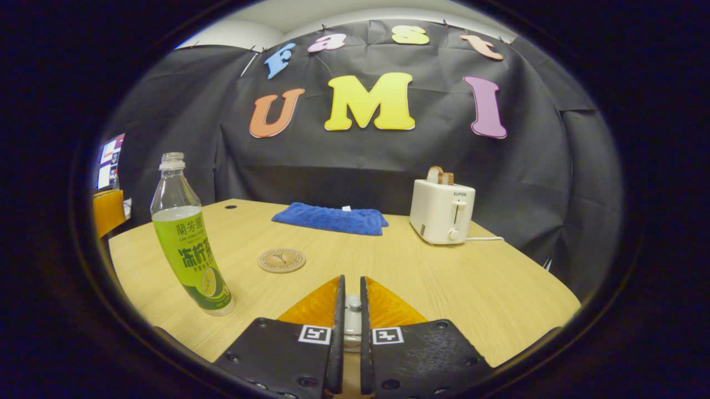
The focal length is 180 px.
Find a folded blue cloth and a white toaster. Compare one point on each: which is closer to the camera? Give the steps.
Folded blue cloth: at (331, 218), depth ≈ 52.3 cm
White toaster: at (442, 211), depth ≈ 36.7 cm
Depths: 36.7 < 52.3
Closer to the camera: white toaster
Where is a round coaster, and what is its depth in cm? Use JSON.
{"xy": [281, 260], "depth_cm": 28.0}
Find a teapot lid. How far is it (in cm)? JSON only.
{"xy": [353, 303], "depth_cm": 9.6}
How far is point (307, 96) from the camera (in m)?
0.635
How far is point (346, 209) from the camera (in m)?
0.649
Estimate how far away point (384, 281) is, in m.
0.250
